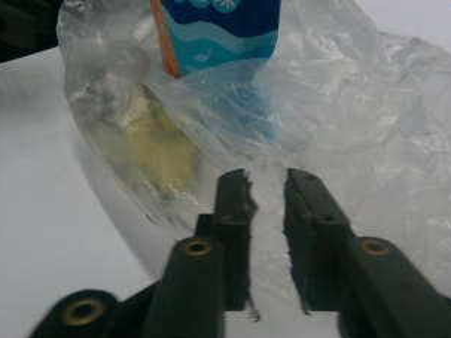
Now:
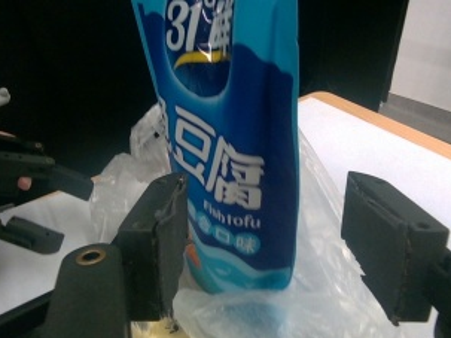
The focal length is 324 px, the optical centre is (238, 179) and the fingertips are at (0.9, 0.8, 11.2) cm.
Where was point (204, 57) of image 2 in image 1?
out of view
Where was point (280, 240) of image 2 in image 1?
out of view
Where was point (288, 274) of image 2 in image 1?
[273, 40]
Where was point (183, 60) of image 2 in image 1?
out of view
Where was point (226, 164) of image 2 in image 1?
out of view
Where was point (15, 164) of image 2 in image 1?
out of view
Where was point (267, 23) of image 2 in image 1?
out of view
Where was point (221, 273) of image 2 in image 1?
[200, 59]
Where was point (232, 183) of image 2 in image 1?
out of view
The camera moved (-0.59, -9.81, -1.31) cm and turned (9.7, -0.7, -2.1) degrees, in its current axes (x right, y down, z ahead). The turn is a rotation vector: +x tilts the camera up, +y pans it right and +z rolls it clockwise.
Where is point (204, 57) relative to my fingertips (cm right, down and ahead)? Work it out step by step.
Match in image 1: out of view, so can't triangulate
Estimated depth ≈ 16.4 cm
Right of the camera = (x − centre x) × depth / focal length = (204 − 238) × 16.4 / 324 = -1.7 cm
Down from the camera = (y − centre y) × depth / focal length = (57 − 179) × 16.4 / 324 = -6.2 cm
Offset = (right, down, depth) − fingertips = (-1.7, -6.2, 16.4) − (0.9, 0.8, 11.2) = (-2.6, -7.0, 5.2) cm
Is that point where the fingertips would close? no
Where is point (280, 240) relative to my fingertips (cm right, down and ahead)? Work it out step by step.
Match in image 1: out of view, so can't triangulate
Estimated depth ≈ 17.6 cm
Right of the camera = (x − centre x) × depth / focal length = (280 − 238) × 17.6 / 324 = 2.3 cm
Down from the camera = (y − centre y) × depth / focal length = (240 − 179) × 17.6 / 324 = 3.3 cm
Offset = (right, down, depth) − fingertips = (2.3, 3.3, 17.6) − (0.9, 0.8, 11.2) = (1.4, 2.5, 6.4) cm
Is that point where the fingertips would close? no
